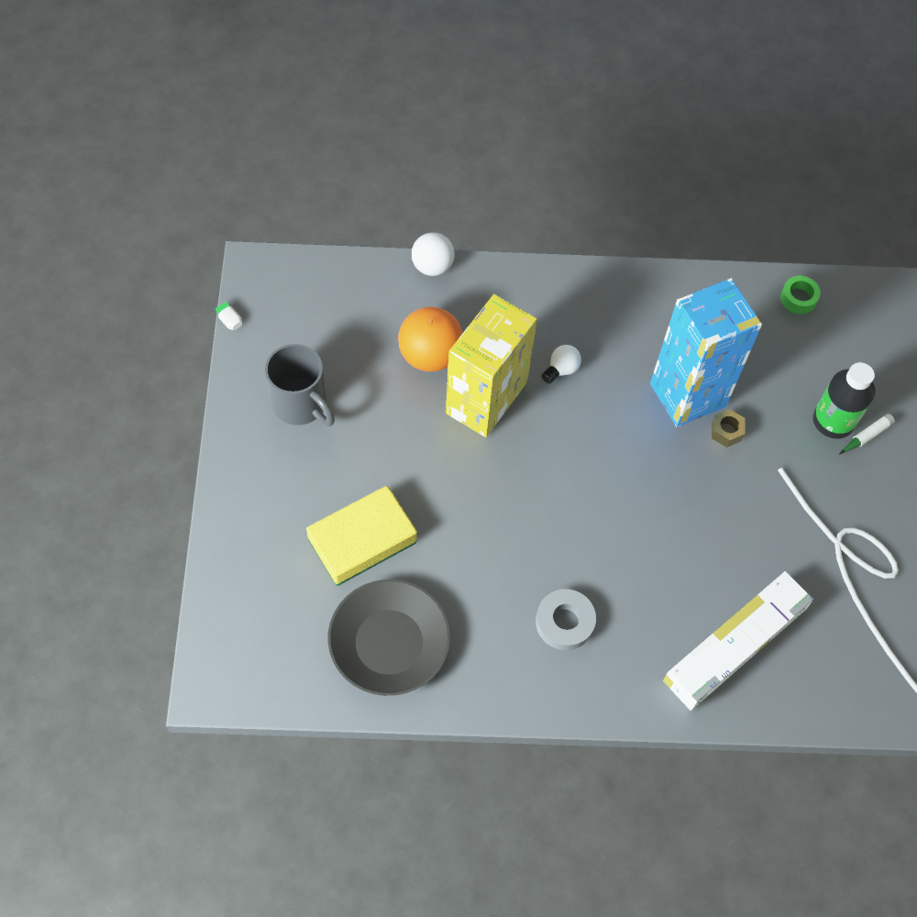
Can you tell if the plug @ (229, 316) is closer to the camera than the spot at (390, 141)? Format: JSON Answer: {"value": true}
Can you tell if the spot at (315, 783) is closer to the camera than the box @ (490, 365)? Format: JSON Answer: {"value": false}
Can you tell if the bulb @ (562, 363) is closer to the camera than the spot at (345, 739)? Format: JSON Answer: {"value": true}
